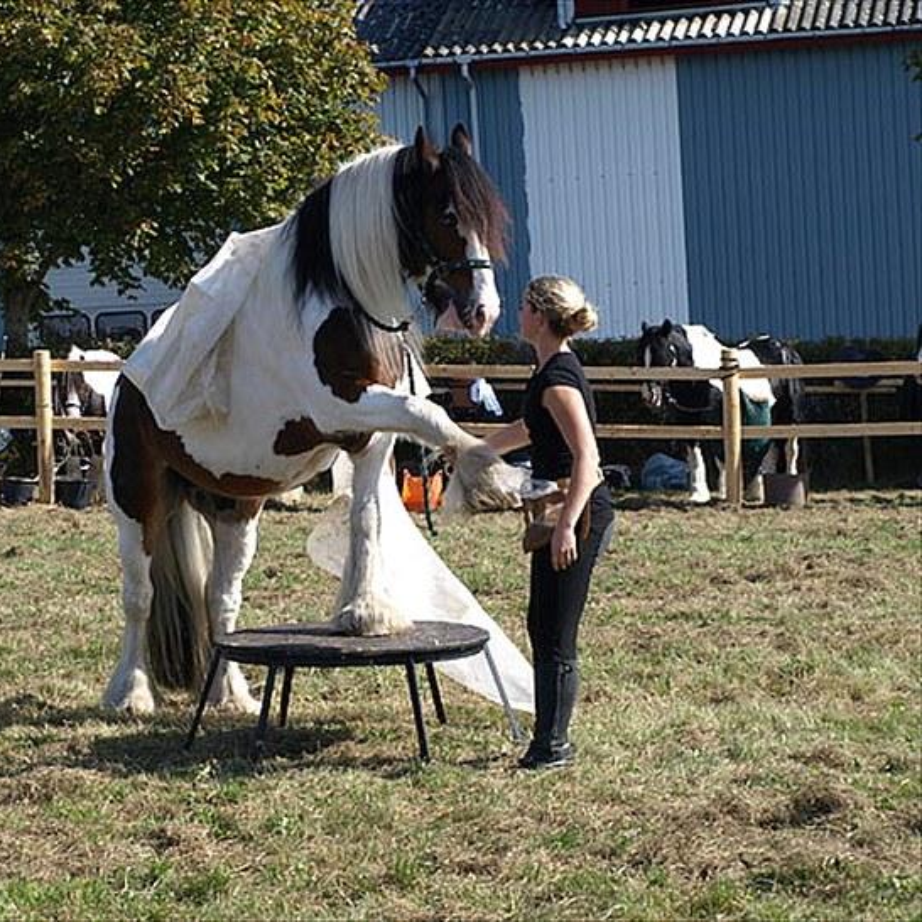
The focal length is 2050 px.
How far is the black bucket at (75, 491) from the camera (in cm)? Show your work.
Edges: (54, 491), (95, 491)
Actual span ≈ 35.2 cm
Span in the image = 95 − 54 = 41 px
Distance = focal length × actual span ÷ span in the image = 2050 × 35.2 ÷ 41 = 1760.0 cm
